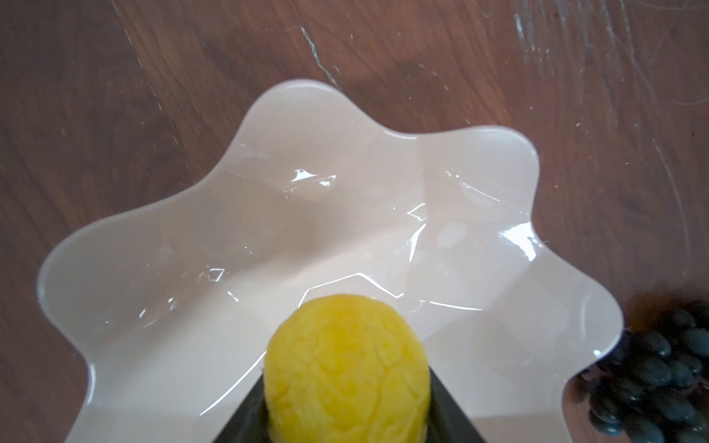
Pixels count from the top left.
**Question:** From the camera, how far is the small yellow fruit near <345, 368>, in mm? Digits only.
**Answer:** 62

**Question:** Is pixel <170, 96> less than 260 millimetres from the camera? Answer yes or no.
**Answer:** yes

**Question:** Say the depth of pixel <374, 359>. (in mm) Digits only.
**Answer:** 65

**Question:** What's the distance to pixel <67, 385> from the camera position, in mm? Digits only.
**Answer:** 141

